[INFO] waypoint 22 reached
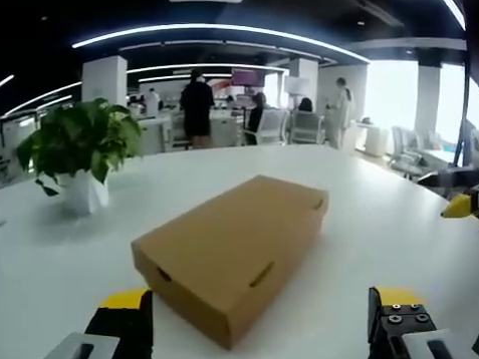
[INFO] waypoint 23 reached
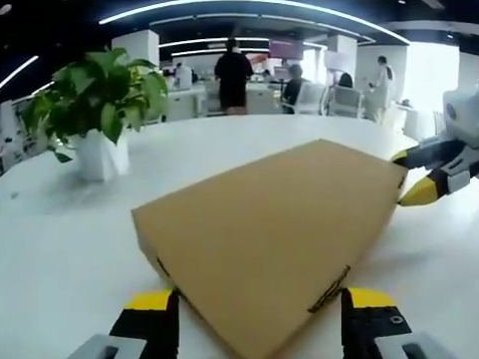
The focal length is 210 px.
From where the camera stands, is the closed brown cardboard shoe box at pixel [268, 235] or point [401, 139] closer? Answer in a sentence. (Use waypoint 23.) The nearer to the camera, of the closed brown cardboard shoe box at pixel [268, 235] and point [401, 139], is the closed brown cardboard shoe box at pixel [268, 235].
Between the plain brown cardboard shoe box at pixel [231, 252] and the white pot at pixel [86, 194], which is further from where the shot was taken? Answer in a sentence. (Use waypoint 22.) Of the white pot at pixel [86, 194] and the plain brown cardboard shoe box at pixel [231, 252], the one with the larger depth is the white pot.
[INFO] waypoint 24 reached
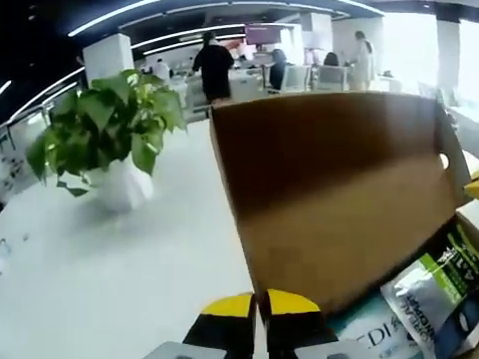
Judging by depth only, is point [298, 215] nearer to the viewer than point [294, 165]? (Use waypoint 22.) yes
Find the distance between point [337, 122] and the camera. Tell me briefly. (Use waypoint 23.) Looking through the camera, point [337, 122] is about 894mm away.
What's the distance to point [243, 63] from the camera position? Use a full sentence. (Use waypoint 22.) The distance from the camera to point [243, 63] comes out to 5930mm.
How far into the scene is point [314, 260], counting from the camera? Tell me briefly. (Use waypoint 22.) Point [314, 260] sits 324mm from the camera.
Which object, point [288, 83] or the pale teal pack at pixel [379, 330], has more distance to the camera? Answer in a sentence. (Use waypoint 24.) Depth comparison of point [288, 83] and the pale teal pack at pixel [379, 330]: the farther is point [288, 83].
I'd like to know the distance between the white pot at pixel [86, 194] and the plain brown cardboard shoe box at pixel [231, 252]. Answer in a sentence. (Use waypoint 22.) A string stretched from the white pot at pixel [86, 194] to the plain brown cardboard shoe box at pixel [231, 252] would measure 452mm.
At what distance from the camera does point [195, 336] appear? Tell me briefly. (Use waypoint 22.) The distance from the camera to point [195, 336] is 199mm.
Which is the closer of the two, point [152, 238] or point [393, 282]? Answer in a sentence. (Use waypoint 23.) Checking point [152, 238] against point [393, 282], the one with less depth is point [152, 238].
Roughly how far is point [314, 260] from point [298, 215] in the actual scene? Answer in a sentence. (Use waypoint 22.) The vector from point [314, 260] to point [298, 215] has a length of 100mm.
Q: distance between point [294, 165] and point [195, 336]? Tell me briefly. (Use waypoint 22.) Between point [294, 165] and point [195, 336], the distance is 729mm.
